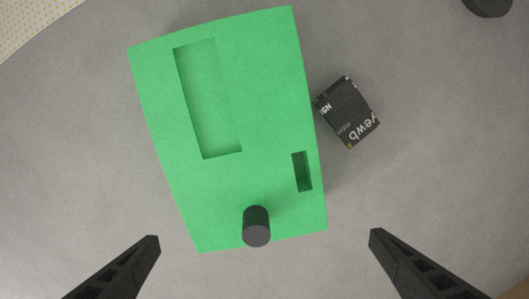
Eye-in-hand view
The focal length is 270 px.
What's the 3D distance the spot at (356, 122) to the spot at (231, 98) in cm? 11
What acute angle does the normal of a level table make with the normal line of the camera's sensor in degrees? 20
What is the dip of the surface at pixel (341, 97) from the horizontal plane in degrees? 0
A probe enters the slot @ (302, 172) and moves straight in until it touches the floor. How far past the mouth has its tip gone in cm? 2
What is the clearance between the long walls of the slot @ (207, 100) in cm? 3
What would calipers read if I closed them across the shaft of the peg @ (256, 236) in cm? 2
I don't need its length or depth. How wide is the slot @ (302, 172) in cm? 1
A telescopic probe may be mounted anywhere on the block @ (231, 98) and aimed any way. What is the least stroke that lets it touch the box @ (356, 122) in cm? 1
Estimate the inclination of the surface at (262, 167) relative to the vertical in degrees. 90
